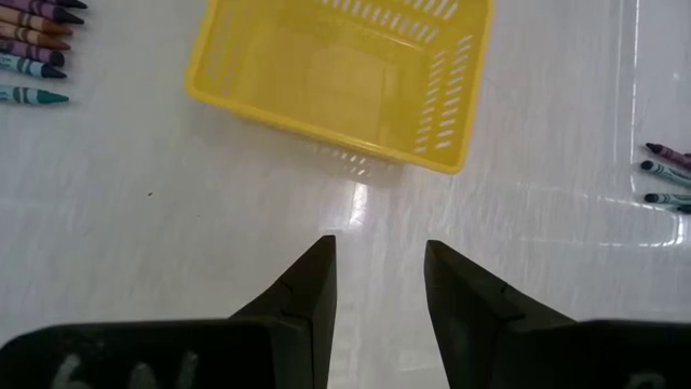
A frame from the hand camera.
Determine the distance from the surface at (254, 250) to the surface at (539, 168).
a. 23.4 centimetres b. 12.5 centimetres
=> a
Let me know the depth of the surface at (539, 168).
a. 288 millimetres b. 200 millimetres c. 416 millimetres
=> a
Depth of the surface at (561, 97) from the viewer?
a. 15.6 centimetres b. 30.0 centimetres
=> b
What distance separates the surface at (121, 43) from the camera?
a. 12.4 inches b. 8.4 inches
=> b
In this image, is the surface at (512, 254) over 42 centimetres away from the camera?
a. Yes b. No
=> b
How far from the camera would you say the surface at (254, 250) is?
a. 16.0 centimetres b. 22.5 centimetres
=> b
